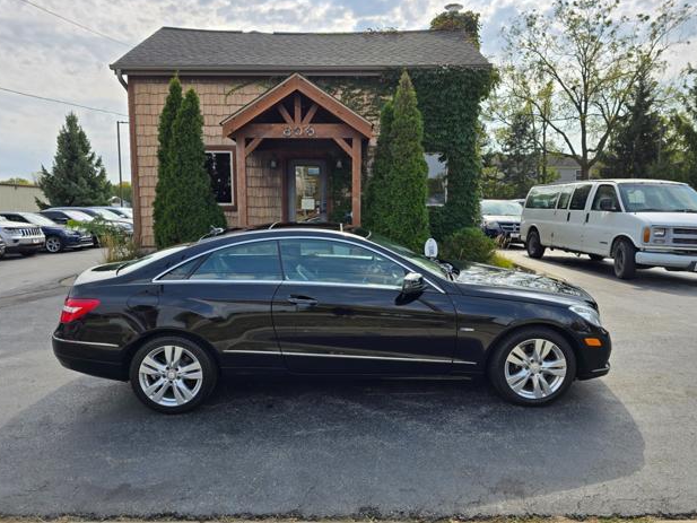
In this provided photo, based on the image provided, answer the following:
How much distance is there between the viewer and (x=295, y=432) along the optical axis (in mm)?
3484

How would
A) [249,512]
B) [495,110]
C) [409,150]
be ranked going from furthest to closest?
1. [495,110]
2. [409,150]
3. [249,512]

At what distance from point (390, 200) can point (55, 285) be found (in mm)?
6935

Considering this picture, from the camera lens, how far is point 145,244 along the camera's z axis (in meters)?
12.0

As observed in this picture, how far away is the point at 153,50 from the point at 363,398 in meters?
11.5

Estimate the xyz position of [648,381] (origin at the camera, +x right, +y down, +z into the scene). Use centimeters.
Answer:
(275, 109, 444)

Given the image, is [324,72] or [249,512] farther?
[324,72]

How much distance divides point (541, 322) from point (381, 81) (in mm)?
9174

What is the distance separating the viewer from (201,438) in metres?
3.40

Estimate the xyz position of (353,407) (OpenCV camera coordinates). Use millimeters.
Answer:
(36, 1170, 3878)

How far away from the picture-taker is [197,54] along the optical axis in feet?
39.3

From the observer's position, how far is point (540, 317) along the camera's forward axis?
375 centimetres

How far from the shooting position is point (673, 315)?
689 centimetres

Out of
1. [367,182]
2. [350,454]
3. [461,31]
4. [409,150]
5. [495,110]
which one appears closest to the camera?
[350,454]

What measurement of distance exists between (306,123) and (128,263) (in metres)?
5.66

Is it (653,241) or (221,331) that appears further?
(653,241)

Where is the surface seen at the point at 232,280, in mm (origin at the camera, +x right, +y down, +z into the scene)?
(-926, 153, 3831)

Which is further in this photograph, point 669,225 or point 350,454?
point 669,225

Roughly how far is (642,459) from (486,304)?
1.40 m

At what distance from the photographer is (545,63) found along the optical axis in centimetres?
3111

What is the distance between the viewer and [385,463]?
3055 millimetres

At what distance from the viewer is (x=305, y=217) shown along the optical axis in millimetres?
12253

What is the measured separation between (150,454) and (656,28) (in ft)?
117
